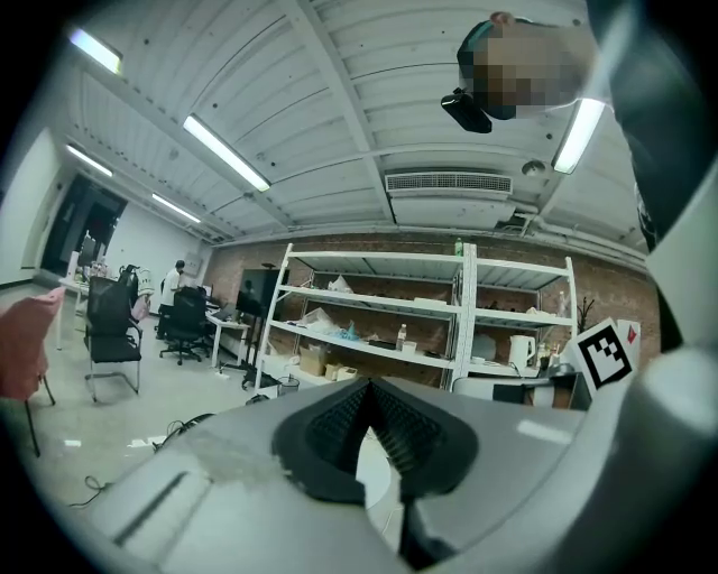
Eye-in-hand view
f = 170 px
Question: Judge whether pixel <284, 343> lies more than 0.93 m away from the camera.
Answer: yes

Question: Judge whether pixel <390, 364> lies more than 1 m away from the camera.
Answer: yes

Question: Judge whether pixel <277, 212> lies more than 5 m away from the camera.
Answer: no

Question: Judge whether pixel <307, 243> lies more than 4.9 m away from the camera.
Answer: no

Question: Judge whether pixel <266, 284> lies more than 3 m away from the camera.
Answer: no

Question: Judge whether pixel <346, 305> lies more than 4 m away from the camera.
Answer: no

